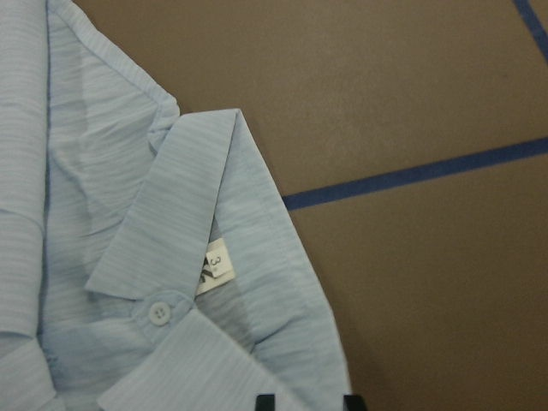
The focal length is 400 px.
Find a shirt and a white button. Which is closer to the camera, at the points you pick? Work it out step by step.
Shirt: pixel (121, 186), depth ≈ 24.8 cm
White button: pixel (160, 312), depth ≈ 21.6 cm
Comparison: 21.6 < 24.8
Answer: white button
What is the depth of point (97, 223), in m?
0.239
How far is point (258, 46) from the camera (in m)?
0.278
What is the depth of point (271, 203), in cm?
23.3
